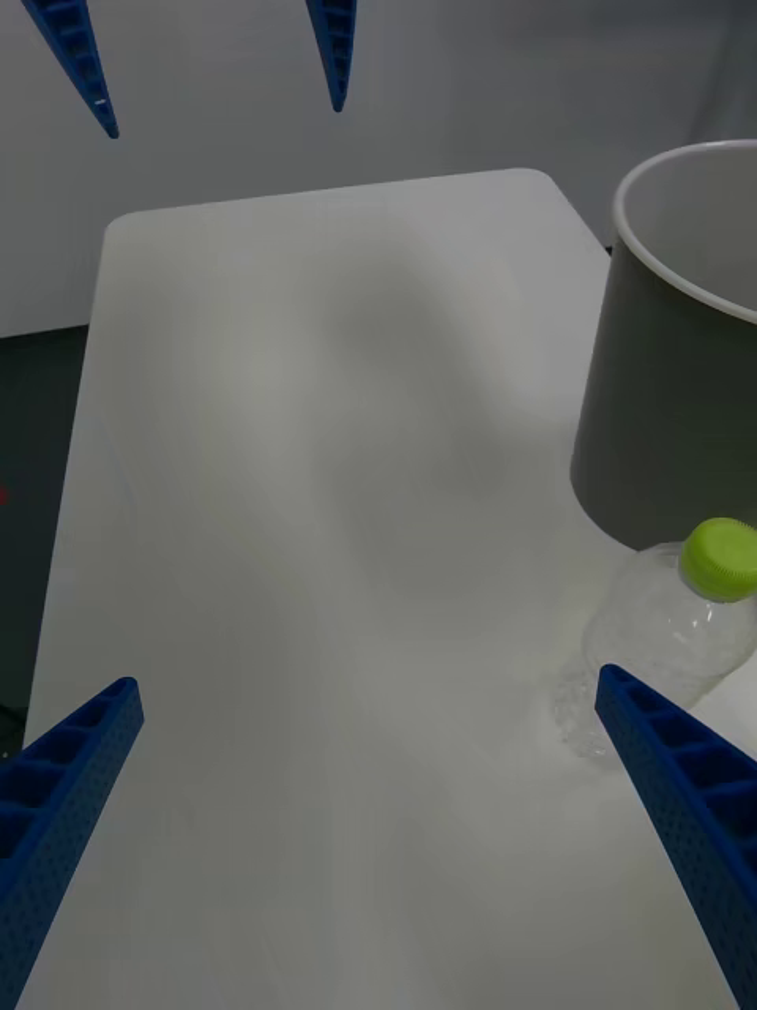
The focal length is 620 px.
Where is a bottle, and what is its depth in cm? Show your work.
Position in the image: (682, 622)
Endpoints: (615, 582), (707, 692)
Apparent size = sqrt((707 - 615)**2 + (692 - 582)**2) = 143 px
True size ~ 6.4 cm
Depth = focal length * true size / apparent size = 620 * 6.4 / 143 = 27.7 cm
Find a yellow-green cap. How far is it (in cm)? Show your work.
Position in the image: (716, 559)
Endpoints: (718, 518), (718, 600)
Apparent size = 600 - 518 = 82 px
True size ~ 3.3 cm
Depth = focal length * true size / apparent size = 620 * 3.3 / 82 = 25.0 cm
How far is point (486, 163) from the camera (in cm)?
170.4
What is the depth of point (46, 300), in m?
1.75
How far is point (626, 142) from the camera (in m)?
1.74
